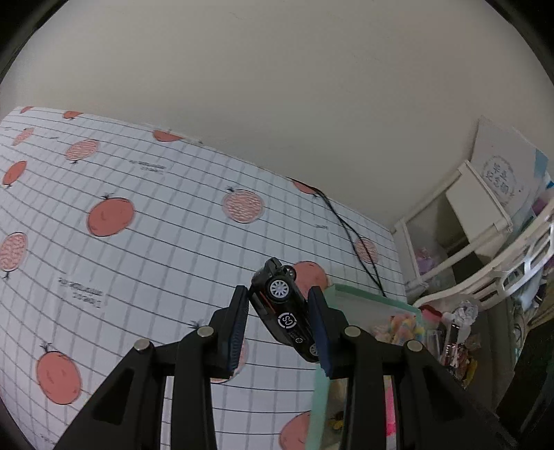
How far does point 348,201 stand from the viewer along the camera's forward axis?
517 mm

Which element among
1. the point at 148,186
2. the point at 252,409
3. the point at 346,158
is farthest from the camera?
the point at 346,158

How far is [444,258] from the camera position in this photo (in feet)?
2.000

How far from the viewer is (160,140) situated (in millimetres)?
318

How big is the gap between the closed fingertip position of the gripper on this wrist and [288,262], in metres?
0.173

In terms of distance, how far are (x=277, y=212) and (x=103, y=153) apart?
32.6cm

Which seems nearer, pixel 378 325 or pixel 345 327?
pixel 345 327

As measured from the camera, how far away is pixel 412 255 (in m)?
0.472

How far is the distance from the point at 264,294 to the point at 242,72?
1.230 feet

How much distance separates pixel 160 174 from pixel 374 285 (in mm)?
414

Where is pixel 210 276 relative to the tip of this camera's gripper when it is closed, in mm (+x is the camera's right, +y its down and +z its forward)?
(-77, 11, 112)

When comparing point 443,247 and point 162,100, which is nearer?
point 162,100

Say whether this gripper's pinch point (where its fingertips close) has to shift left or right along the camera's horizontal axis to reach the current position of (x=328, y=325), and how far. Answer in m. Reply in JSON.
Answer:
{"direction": "right", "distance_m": 0.022}

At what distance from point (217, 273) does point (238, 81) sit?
33.0 cm

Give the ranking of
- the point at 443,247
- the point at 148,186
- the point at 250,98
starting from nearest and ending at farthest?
the point at 148,186 < the point at 250,98 < the point at 443,247

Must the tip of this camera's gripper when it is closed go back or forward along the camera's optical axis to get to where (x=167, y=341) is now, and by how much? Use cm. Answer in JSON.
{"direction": "forward", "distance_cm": 4.9}

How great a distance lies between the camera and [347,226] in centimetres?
40.7

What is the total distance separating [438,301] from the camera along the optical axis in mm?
342

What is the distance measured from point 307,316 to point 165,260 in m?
0.189

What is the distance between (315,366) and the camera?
9.15 inches

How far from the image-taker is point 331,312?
0.092 meters

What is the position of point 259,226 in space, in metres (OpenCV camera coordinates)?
(-0.025, -0.017, 0.315)

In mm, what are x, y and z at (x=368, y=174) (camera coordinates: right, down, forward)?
(218, -148, 450)

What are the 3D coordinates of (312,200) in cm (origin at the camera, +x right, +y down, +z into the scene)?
(7.1, -7.2, 40.5)

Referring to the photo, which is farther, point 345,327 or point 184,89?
point 184,89

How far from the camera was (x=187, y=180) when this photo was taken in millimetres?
302

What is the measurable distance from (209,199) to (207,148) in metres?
0.124
